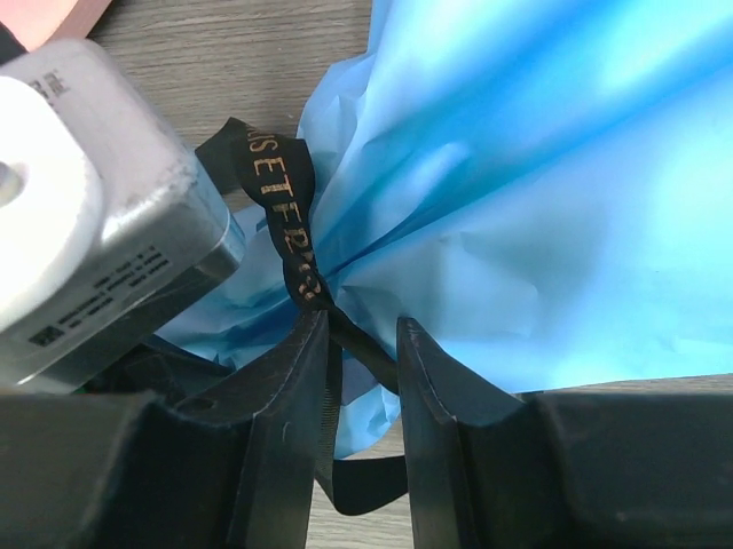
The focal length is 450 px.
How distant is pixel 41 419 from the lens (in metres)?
0.033

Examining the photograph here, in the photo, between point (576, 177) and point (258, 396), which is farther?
point (576, 177)

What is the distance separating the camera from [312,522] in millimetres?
236

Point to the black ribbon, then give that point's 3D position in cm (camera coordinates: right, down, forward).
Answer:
(286, 246), at (-2.7, -0.9, 14.6)

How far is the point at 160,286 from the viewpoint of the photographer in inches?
2.56

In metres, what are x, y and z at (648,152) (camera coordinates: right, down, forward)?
(0.082, -0.036, 0.130)

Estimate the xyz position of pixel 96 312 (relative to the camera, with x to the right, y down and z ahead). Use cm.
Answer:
(-3.7, 0.5, 6.0)

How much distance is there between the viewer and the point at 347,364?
0.534 feet

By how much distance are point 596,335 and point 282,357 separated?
3.96 inches

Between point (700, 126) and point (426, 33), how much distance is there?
0.083 m

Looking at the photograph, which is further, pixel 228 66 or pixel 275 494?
pixel 228 66

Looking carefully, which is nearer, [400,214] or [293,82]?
[400,214]

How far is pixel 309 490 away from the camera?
0.352ft

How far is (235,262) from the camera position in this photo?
0.073 meters

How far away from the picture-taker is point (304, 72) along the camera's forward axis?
0.217 m

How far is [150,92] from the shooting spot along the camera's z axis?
22.9 centimetres

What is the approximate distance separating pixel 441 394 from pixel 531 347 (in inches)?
2.96

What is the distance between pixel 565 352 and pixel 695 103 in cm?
8.3

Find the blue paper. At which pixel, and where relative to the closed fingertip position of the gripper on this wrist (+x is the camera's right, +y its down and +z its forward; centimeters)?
(550,229), offset (5.8, -3.2, -1.3)
